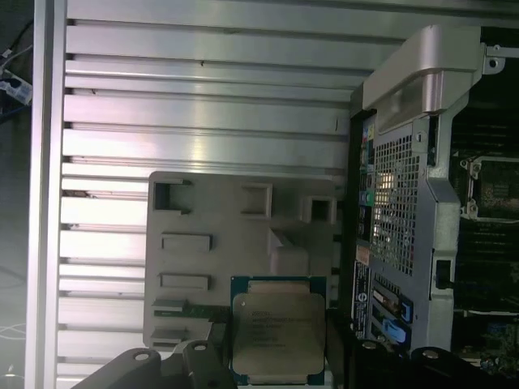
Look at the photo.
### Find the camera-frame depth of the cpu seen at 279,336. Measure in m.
0.142 metres.

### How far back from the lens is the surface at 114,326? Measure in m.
0.379 metres.

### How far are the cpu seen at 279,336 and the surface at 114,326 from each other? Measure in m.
0.313 metres.

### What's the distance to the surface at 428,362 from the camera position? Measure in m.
0.098 metres.

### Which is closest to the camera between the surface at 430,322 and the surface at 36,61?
The surface at 430,322.

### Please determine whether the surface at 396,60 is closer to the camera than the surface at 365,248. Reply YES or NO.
YES.

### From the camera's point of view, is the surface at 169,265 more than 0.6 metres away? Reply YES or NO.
NO.

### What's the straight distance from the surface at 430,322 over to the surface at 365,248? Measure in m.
0.128 metres.

